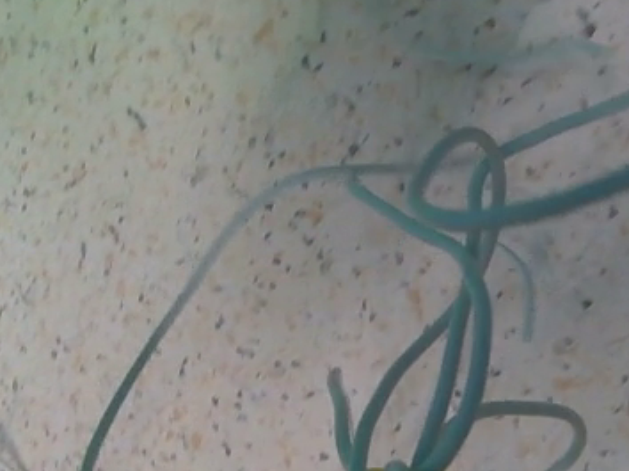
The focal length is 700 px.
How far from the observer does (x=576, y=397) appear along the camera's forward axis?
14.2cm

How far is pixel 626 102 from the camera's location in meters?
0.134

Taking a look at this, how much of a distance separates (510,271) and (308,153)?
0.057 metres

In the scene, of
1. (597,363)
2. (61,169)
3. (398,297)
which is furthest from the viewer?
(61,169)

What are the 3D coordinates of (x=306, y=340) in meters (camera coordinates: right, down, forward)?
(-0.002, 0.026, 0.174)

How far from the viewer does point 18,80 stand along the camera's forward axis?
21.7cm

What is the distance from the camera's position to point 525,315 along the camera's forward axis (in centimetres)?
14.6

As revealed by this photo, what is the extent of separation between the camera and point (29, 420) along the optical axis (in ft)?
0.735

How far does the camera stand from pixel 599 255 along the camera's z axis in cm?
13.8

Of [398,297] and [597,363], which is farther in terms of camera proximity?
[398,297]

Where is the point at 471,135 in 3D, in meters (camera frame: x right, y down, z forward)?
(0.035, -0.022, 0.150)

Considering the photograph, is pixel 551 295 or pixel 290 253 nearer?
pixel 551 295

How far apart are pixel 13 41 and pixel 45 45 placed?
0.043 ft

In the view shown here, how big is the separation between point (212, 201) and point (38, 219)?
0.064 m

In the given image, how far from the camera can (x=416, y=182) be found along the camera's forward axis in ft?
0.515

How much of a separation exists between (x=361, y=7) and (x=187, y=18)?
0.050 metres

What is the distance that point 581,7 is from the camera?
0.137 meters
